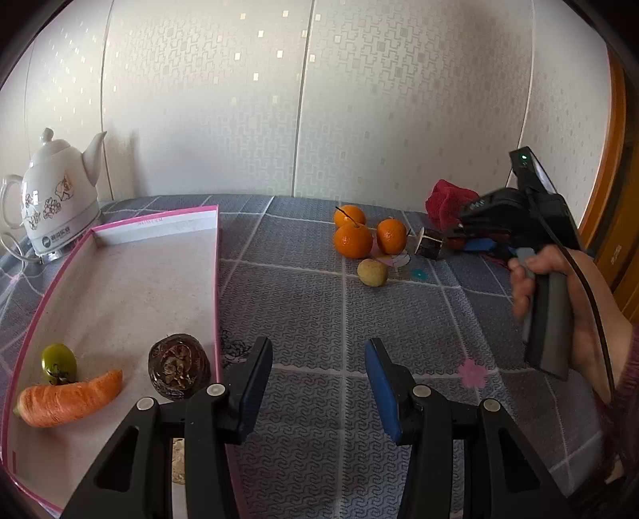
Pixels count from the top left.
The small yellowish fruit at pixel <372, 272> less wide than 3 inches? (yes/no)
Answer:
Yes
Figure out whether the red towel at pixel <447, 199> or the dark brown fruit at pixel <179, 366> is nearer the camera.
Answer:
The dark brown fruit
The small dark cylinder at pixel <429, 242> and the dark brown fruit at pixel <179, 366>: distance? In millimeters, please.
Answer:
266 millimeters
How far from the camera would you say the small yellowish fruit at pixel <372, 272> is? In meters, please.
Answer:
0.215 meters
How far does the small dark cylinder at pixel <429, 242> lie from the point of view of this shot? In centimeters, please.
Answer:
25.8 centimeters
